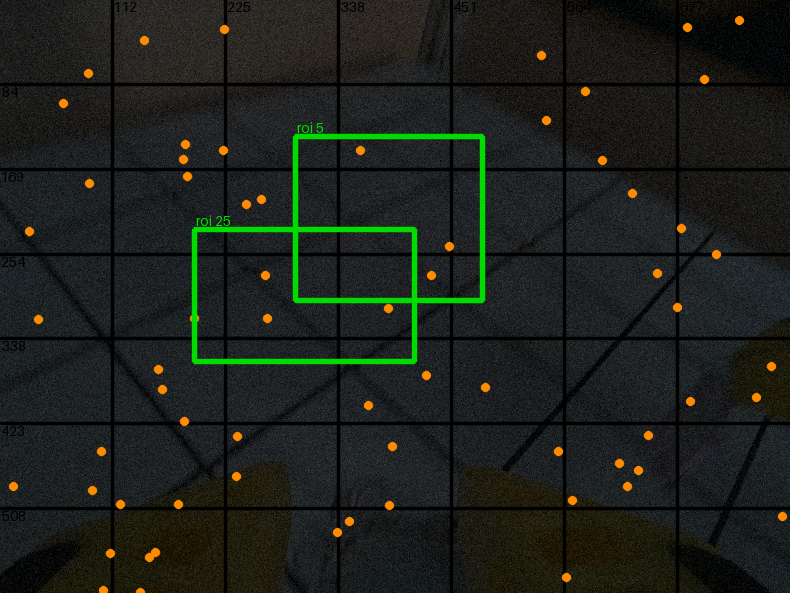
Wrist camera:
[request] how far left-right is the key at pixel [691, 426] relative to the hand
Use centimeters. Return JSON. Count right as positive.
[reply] {"right_cm": 12.2}
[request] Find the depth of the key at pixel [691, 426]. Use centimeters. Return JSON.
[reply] {"result_cm": 19.6}
